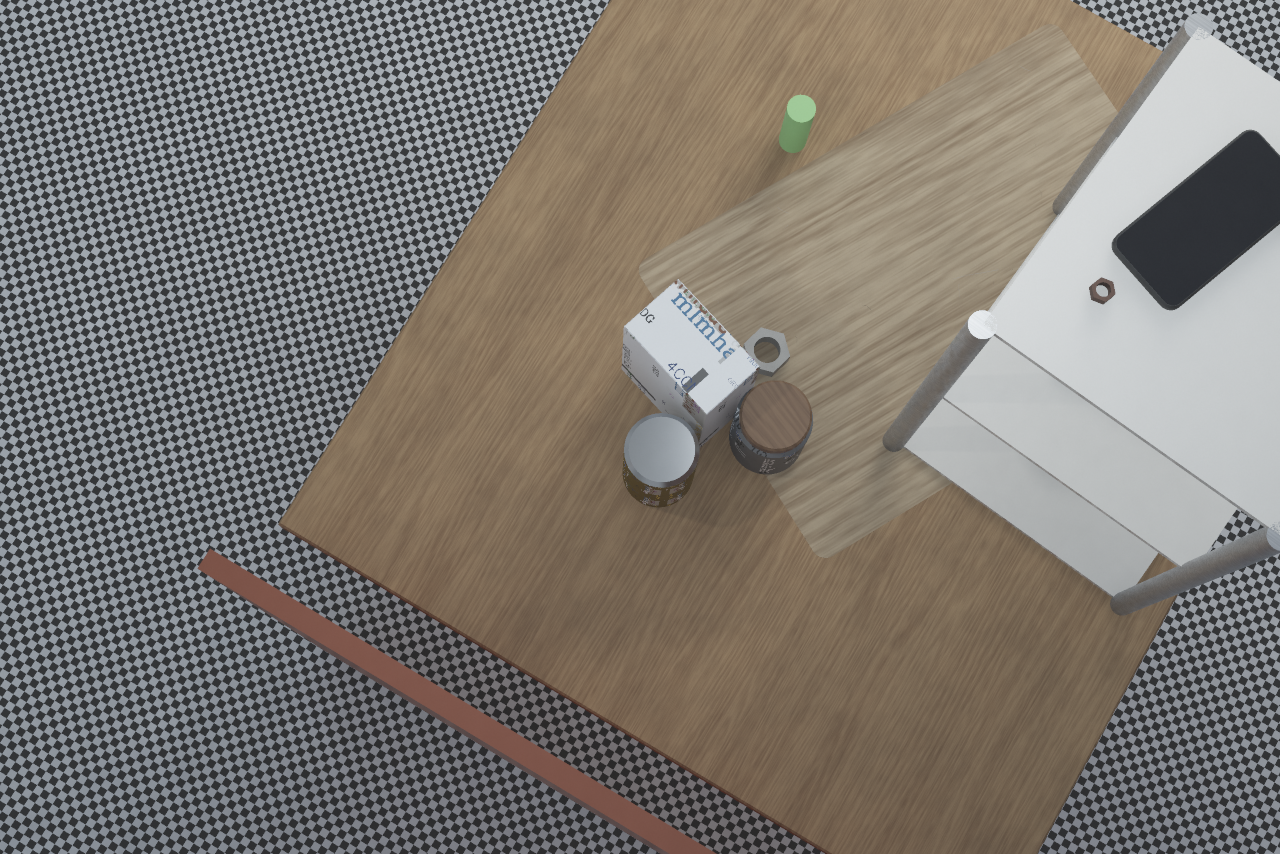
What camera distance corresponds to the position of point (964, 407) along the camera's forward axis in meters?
1.696

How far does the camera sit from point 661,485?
1790 millimetres

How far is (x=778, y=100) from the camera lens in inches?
78.16

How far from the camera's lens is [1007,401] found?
1698 mm

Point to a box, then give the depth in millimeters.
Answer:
[687,361], 1760 millimeters

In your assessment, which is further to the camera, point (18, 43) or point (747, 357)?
point (18, 43)

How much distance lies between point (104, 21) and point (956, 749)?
1536 millimetres

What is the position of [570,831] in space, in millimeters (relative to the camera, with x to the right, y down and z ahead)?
(-85, 494, 2520)

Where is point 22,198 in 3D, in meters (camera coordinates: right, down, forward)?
(-0.796, -0.295, 2.658)

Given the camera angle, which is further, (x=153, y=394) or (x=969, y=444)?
(x=153, y=394)

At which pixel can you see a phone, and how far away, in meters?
(1204,221), 1.489 meters

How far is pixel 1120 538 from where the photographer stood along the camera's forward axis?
190.4cm

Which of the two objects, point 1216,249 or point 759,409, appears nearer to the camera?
point 1216,249

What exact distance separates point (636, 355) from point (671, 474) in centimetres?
11.2

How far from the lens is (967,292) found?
195.2 centimetres

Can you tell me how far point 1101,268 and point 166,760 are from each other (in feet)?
4.848

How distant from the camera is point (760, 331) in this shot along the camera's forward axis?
192.0 centimetres

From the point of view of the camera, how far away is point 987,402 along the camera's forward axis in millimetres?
1697

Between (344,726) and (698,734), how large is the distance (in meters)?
0.794
